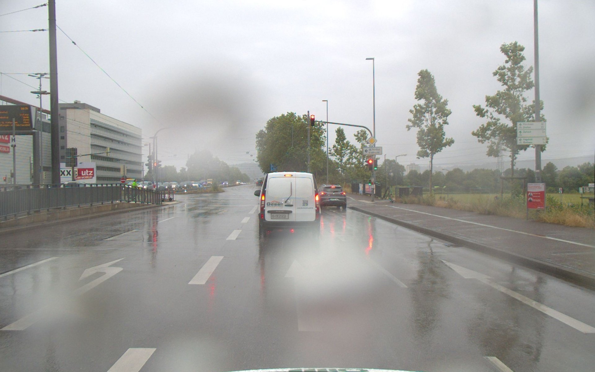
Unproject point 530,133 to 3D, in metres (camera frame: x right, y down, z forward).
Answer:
(7.94, -1.64, 17.41)

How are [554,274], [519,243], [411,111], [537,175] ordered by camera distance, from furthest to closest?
[411,111] > [537,175] > [519,243] > [554,274]

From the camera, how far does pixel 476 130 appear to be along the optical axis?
22081 millimetres

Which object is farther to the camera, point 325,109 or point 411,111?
point 325,109

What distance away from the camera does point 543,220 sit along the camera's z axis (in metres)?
16.7

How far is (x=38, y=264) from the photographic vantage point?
9307 millimetres

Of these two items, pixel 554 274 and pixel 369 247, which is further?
pixel 369 247

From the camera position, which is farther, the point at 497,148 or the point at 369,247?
the point at 369,247

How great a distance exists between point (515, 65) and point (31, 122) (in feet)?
65.1

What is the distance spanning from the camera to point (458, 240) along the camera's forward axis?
526 inches

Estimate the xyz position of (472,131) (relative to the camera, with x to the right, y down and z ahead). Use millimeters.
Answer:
(7515, -2181, 22092)

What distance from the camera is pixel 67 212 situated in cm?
1916

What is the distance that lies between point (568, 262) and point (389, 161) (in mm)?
30784

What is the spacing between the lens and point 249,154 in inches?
533

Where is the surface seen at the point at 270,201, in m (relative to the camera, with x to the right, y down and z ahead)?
(-0.86, 0.49, 13.63)

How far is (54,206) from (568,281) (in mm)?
16900

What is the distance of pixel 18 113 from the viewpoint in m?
17.2

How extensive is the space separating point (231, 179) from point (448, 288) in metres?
7.61

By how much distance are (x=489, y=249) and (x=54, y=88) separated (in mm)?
17008

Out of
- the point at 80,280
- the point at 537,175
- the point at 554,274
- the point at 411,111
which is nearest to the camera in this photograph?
the point at 80,280

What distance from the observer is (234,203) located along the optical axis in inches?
532

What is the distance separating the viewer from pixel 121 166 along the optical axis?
2433 inches

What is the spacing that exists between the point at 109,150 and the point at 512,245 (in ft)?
210
